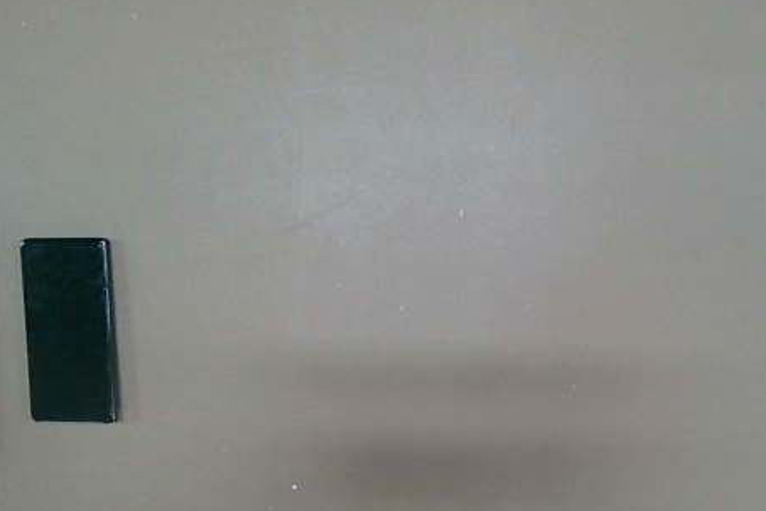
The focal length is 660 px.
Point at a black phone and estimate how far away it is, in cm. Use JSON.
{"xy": [64, 270], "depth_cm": 54.4}
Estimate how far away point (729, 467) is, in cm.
57.1
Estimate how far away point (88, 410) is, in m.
0.56
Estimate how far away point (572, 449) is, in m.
0.57
